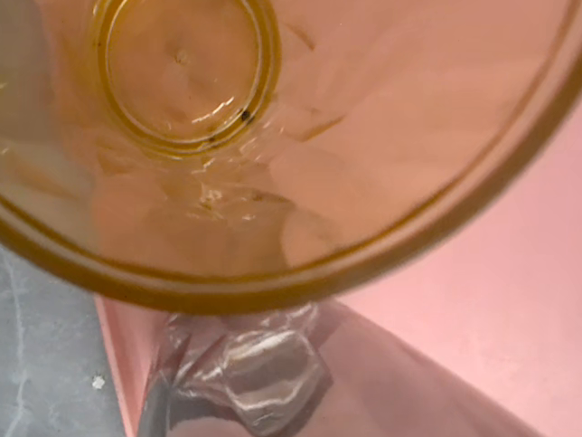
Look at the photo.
How far is the surface at <521, 223> located from the surface at <467, 159>?
Answer:
~0.161 m
Let me know how far beyond the surface at <400, 247> the surface at <521, 223> sits along the viewing direction.
Answer:
~0.156 m
How far off is the surface at <248, 123> from whoever took this picture?
Answer:
~0.200 m
Which one is less deep in the scene, the surface at <467, 159> or the surface at <125, 409>?
Answer:
The surface at <467, 159>
Find the depth of the surface at <36, 284>.
Answer:
~0.199 m
Could you work out the distance between the surface at <248, 123> and the surface at <400, 247>?
Answer:
~0.136 m
Let me know the depth of the surface at <125, 37>.
Answer:
~0.189 m
